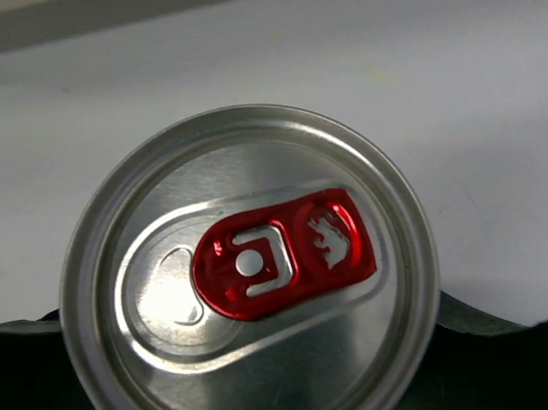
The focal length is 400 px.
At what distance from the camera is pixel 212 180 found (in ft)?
0.274

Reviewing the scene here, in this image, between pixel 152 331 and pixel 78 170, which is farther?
pixel 78 170

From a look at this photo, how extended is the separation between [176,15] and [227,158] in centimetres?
22.9

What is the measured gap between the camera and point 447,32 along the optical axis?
0.230m

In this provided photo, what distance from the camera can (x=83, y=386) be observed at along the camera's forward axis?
65 millimetres

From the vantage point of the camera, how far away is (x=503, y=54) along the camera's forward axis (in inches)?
8.66

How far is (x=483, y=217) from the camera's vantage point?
0.664 feet

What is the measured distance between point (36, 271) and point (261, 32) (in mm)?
204

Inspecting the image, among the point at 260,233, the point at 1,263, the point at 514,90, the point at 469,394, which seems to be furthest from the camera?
the point at 1,263

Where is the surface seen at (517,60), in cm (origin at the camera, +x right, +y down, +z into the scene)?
(14.2, -8.4, 21.8)

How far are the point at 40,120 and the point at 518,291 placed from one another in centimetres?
30.9

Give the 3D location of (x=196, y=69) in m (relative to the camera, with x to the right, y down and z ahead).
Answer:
(-0.050, -0.088, 0.258)

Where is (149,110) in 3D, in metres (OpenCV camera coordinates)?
(-0.080, -0.061, 0.258)

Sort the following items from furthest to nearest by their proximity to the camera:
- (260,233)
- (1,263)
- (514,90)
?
(1,263) > (514,90) > (260,233)

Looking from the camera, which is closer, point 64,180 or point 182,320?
point 182,320

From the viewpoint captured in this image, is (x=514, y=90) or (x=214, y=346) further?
(x=514, y=90)

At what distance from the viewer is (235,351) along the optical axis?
0.072m

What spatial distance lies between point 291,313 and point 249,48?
0.717 ft

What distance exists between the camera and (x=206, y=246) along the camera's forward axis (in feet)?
0.249

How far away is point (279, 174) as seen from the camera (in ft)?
0.272

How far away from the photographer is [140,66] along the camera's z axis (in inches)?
10.52

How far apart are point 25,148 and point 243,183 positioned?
0.248 meters

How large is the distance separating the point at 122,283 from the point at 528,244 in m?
0.199
